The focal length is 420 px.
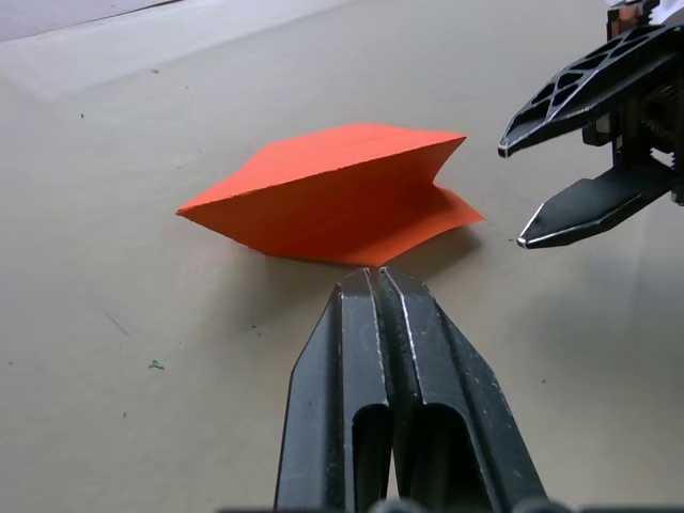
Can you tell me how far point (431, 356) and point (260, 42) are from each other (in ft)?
0.961

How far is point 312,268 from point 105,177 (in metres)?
0.104

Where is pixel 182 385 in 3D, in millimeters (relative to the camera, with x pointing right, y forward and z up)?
(-55, 143, -45)

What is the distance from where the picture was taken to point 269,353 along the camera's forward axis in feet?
0.521

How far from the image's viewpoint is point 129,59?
250 mm

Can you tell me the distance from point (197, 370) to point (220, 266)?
0.150 ft

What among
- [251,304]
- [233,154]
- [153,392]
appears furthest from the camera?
[233,154]

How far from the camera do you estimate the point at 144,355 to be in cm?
14.6

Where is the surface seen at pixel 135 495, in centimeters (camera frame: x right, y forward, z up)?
(-6.1, 12.2, -7.1)

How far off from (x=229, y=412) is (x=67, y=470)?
1.89 inches

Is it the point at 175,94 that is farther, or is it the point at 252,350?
the point at 175,94

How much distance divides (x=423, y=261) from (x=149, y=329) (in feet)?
0.403

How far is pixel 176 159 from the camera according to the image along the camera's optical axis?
0.687ft

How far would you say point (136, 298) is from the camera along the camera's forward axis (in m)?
0.158

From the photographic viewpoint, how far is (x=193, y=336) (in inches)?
6.12

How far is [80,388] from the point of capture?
13.6cm

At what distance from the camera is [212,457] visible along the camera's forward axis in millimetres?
132

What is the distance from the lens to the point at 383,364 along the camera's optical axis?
0.065 m

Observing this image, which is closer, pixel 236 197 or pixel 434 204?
pixel 236 197

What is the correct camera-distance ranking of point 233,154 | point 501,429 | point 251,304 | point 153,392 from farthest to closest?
point 233,154, point 251,304, point 153,392, point 501,429

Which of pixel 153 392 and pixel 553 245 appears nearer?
pixel 153 392

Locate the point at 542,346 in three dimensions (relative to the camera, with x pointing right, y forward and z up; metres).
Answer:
(0.090, 0.188, -0.042)

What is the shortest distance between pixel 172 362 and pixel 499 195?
19.4cm
